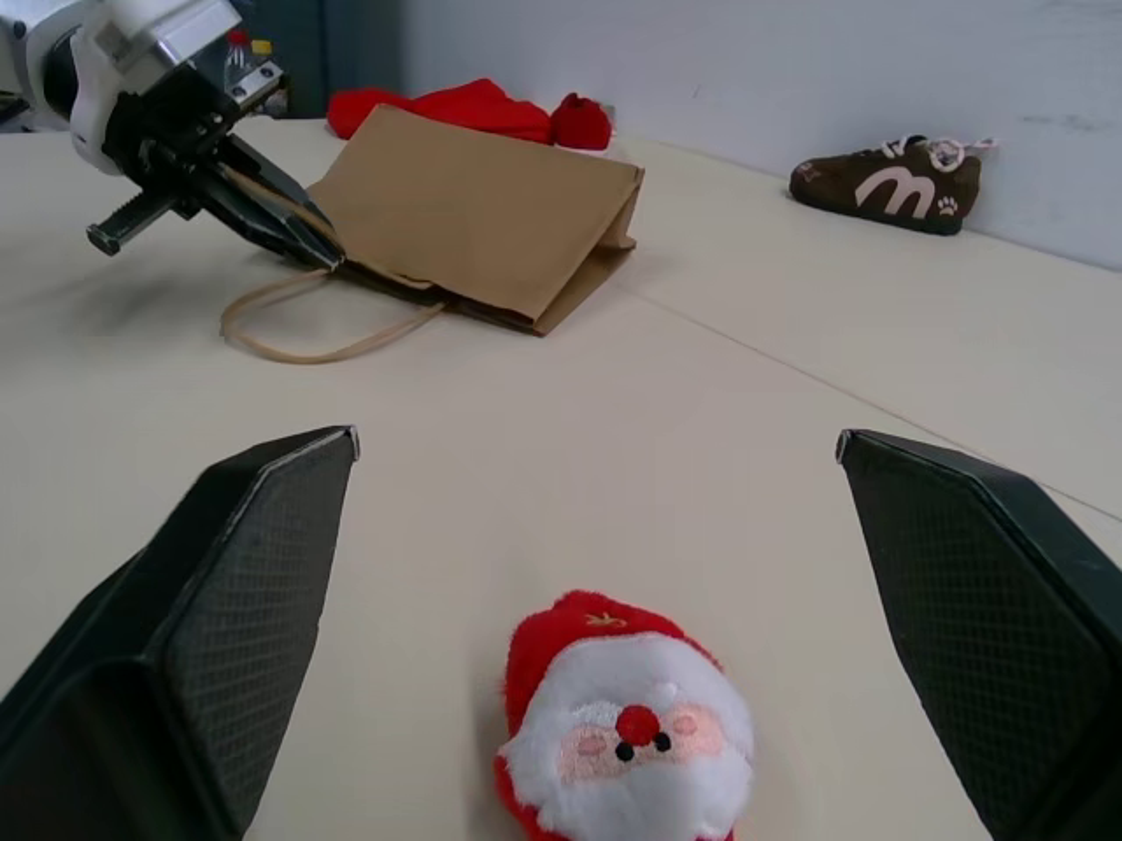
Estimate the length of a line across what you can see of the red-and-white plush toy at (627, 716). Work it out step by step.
Actual span ≈ 5.3 cm
Edges: (507, 716), (749, 716)
Span in the image = 749 − 507 = 242 px
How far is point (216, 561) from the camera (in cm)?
6.2
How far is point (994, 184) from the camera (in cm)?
61.7
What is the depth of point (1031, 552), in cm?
6.3
